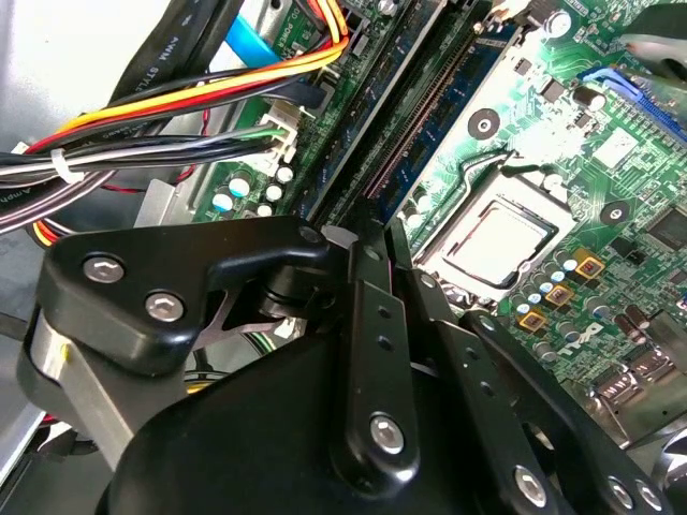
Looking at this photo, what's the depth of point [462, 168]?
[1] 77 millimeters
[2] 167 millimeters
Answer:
[2]
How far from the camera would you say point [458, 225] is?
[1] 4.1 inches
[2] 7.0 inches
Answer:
[2]
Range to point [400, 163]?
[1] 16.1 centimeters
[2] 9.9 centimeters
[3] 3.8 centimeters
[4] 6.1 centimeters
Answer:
[1]
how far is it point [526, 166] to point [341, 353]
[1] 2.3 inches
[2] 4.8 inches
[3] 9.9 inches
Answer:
[2]
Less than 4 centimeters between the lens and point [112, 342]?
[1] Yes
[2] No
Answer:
[2]
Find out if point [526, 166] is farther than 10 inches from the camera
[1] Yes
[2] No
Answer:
[2]
